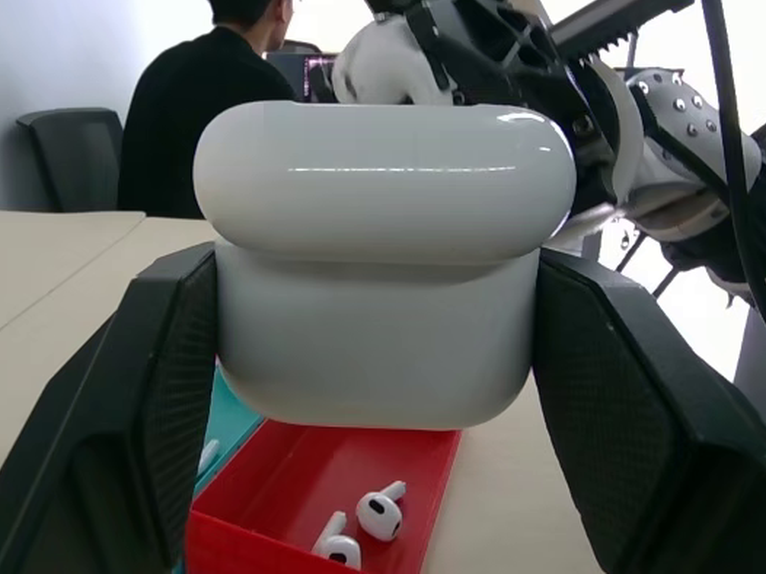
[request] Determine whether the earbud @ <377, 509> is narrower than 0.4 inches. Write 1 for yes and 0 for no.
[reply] 0
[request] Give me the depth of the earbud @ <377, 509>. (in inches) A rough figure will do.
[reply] about 11 inches
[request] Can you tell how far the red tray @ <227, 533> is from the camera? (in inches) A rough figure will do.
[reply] about 9 inches
